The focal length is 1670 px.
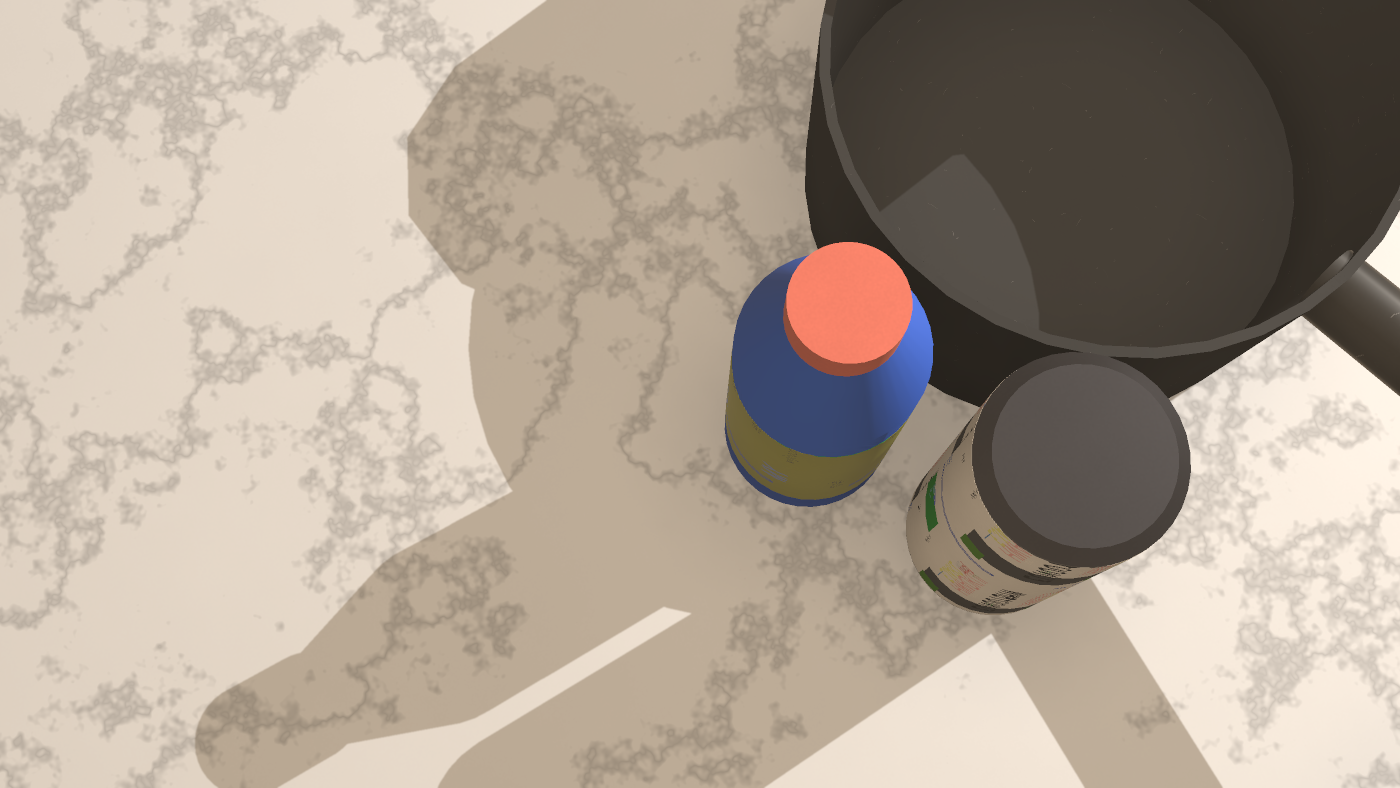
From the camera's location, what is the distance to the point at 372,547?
1.737ft

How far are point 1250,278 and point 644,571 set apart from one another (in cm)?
21.9

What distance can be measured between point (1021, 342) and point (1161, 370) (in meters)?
0.04

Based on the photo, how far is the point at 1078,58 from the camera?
0.56m

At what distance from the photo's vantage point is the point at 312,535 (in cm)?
53.0

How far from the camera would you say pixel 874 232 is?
461mm

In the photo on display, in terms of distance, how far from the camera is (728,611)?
1.726 ft

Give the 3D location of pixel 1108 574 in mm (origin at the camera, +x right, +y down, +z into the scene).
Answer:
(129, 57, 530)

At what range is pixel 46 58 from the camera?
22.25 inches

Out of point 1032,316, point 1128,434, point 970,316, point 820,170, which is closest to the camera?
point 1128,434

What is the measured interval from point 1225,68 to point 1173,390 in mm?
122

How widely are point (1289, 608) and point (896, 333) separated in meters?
0.21

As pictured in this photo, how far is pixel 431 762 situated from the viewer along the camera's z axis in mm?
515

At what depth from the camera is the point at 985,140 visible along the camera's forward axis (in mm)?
557

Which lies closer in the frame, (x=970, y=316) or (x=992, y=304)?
(x=970, y=316)

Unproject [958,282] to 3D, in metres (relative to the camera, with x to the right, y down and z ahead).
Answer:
(0.084, -0.036, 0.546)
